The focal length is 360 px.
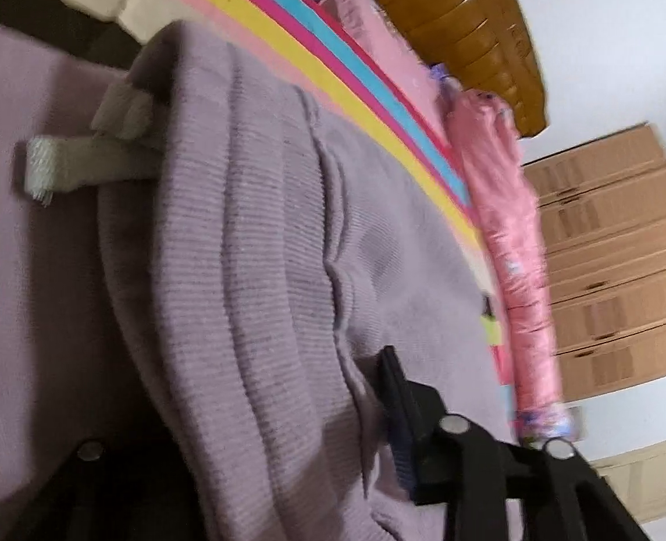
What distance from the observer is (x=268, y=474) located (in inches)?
2.54

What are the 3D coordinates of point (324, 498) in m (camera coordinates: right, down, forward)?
(-0.002, 0.053, 0.071)

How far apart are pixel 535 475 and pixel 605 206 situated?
2945 mm

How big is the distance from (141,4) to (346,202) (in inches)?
6.40

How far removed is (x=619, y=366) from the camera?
75.63 inches

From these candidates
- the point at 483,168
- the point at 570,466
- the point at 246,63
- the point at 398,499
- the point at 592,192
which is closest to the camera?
the point at 570,466

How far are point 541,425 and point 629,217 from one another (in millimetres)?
2074

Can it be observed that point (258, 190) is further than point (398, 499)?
No

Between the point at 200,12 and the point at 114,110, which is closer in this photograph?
the point at 114,110

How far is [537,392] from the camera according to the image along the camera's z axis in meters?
0.99

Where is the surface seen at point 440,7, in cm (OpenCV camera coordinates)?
(46.1, -111.6, 118.6)

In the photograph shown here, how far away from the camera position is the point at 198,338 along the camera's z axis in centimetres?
6.4

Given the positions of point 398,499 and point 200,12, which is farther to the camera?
point 200,12

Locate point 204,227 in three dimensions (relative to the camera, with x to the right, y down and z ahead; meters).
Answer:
(-0.025, -0.008, 0.068)

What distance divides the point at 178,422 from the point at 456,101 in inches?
61.07

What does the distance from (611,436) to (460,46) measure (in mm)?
3130

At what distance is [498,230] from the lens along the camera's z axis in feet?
3.68

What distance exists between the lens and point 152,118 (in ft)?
0.26

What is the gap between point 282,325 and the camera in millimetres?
79

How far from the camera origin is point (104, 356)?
8.3cm

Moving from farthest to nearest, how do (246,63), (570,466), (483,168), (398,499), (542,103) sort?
(542,103), (483,168), (398,499), (246,63), (570,466)

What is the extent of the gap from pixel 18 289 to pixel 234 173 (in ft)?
0.21

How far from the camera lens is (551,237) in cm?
241.6
